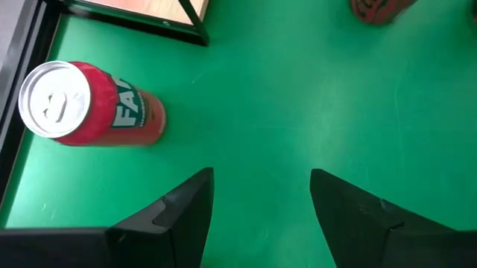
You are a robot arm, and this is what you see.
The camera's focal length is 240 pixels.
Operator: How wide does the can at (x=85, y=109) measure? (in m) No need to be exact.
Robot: 0.06 m
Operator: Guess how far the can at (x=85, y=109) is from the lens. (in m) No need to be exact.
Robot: 0.16 m
